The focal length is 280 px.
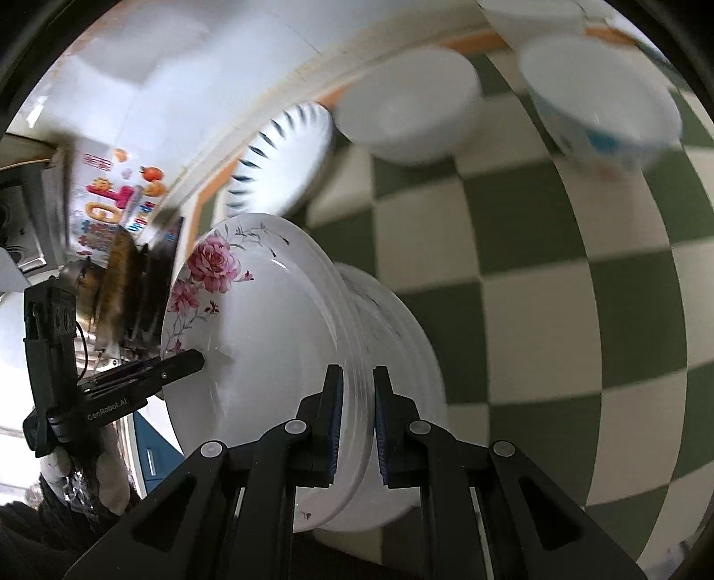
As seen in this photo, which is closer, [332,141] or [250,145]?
[332,141]

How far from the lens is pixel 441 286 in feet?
0.535

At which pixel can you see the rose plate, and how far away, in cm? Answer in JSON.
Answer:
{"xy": [267, 338], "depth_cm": 15.9}

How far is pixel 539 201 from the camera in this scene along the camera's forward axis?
132 millimetres

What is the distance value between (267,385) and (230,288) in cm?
6.7

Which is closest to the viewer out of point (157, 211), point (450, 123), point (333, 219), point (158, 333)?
point (450, 123)

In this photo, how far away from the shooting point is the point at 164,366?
16.4 cm

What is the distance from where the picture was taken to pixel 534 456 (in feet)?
0.366

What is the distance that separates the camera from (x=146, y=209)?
1.816 feet

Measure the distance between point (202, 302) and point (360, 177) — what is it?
16.1cm

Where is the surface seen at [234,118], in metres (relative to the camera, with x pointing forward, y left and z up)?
(0.352, 0.200, 0.306)

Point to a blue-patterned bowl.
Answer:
[602, 116]

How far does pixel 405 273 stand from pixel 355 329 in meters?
0.094

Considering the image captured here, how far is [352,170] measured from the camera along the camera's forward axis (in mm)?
223

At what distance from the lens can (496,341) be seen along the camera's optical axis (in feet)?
0.454

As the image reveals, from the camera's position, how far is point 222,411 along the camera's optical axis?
0.590 feet

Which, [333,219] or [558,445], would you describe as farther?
[333,219]

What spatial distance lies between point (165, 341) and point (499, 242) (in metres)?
0.245

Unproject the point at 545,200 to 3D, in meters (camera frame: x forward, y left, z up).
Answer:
(0.129, -0.116, 0.062)
